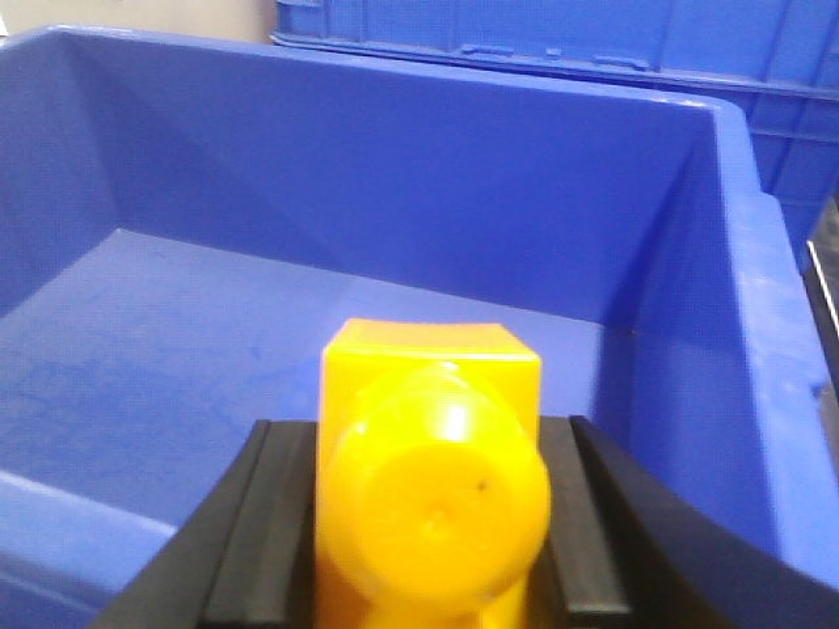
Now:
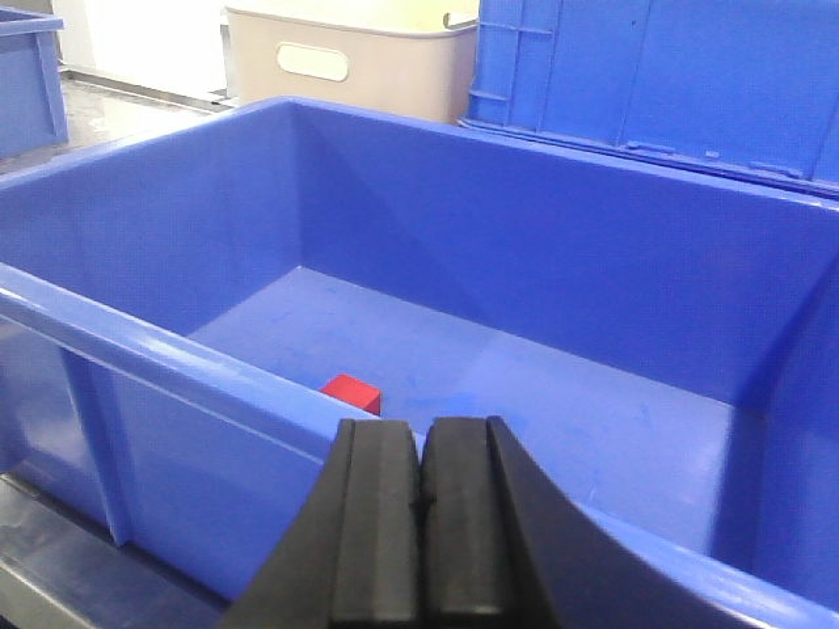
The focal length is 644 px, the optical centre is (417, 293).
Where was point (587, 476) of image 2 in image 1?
hidden
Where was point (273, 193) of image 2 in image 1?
[59, 148]
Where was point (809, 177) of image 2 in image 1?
[656, 68]
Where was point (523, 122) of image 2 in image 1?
[344, 32]
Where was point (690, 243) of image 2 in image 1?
[540, 157]
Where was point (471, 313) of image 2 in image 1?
[322, 261]
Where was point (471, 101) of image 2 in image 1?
[281, 11]
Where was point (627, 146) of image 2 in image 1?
[461, 50]
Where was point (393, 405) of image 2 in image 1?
[233, 386]
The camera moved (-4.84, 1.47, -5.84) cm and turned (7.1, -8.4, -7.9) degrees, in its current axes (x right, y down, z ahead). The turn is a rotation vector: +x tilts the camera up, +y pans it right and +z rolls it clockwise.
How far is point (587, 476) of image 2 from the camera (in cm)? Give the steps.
Same point in image 1: hidden, so can't triangulate
Estimated depth: about 42.7 cm
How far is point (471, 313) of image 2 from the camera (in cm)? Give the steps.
Same point in image 1: (322, 261)
Lens distortion: small
With the camera's turn undone = (322, 261) rotated by (-7.1, 8.4, 7.9) degrees = (417, 335)
Parallax in x = 417 - 471 = -54 px
Pixels from centre = 417 - 417 = 0 px
Depth = (focal length * move right - pixels from centre * move ahead) / parallax = (644 * (-4.84) - 0 * (-5.84)) / (-54) = (-3116.96 - 0) / (-54) = -3116.96 / (-54) = 57.7 cm
